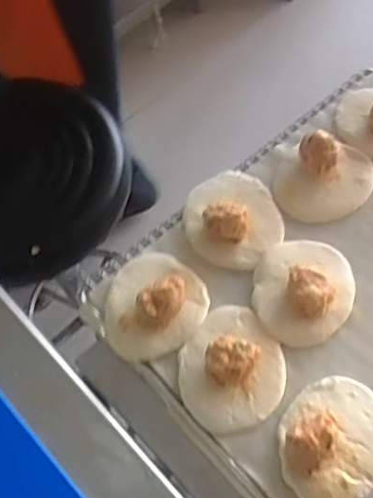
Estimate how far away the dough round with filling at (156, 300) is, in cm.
54.8
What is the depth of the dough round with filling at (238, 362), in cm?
52.3
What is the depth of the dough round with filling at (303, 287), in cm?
55.1
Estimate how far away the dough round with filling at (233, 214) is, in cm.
58.6
